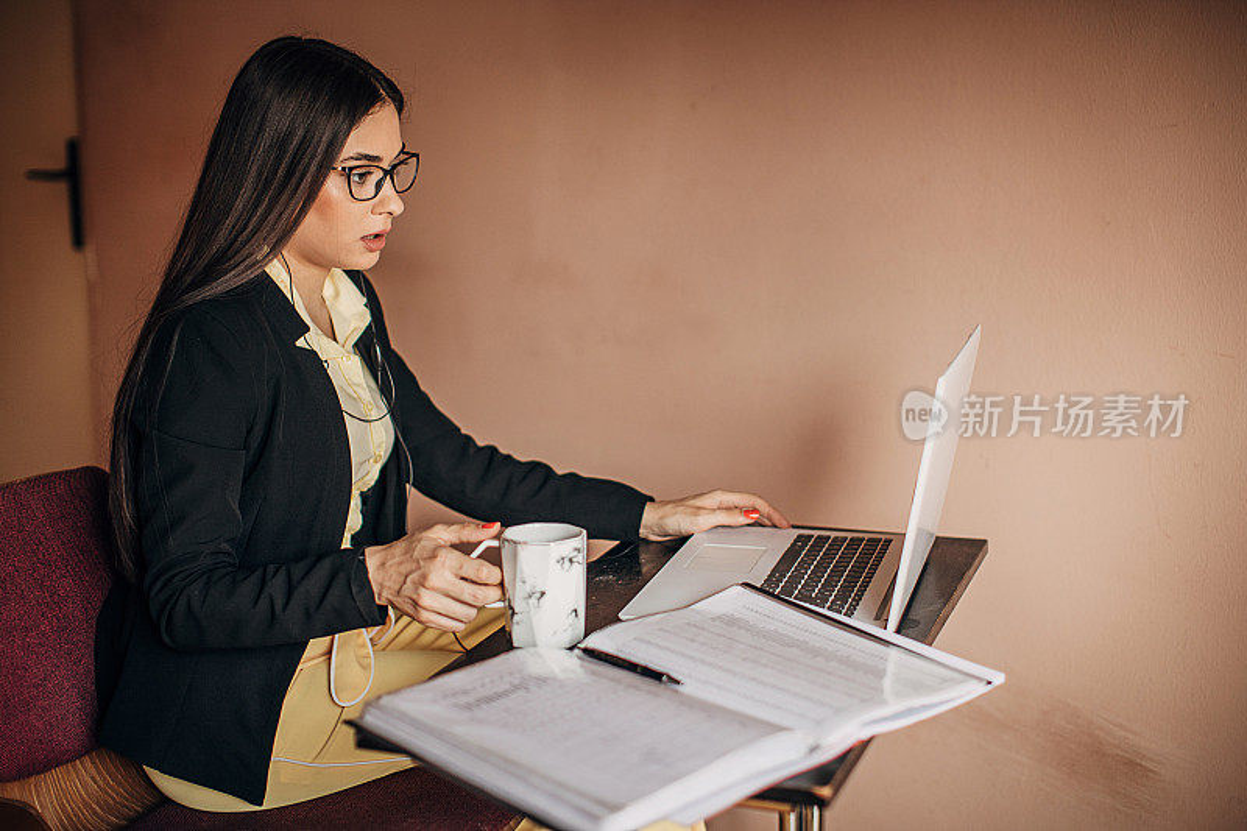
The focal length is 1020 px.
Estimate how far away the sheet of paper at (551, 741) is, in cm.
80.2
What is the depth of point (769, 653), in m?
0.930
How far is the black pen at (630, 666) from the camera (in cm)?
91.7
